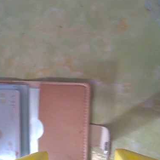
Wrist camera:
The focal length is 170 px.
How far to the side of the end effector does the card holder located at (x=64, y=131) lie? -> left: 1.6 centimeters
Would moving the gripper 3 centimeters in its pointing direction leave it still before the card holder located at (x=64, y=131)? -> yes
